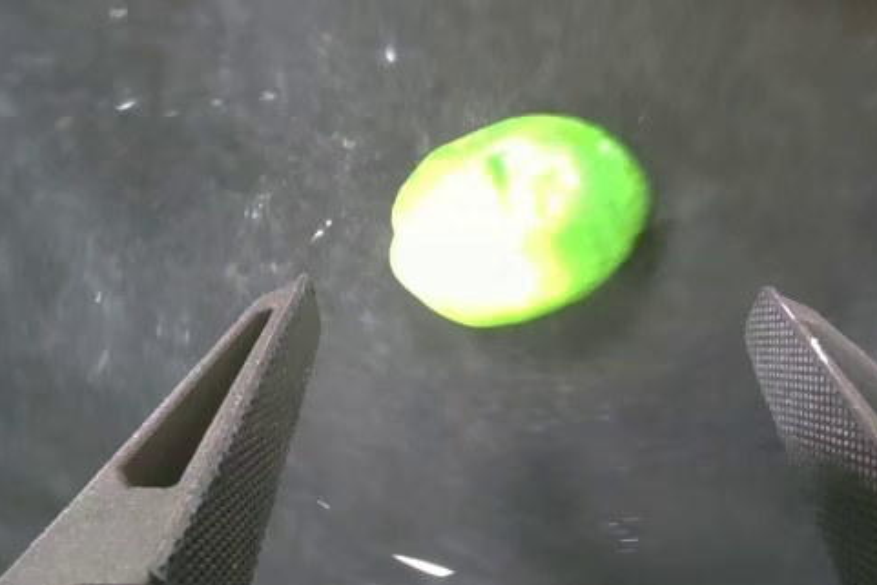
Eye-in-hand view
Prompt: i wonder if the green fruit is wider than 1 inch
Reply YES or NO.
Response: YES

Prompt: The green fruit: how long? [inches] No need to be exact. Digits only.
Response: 3

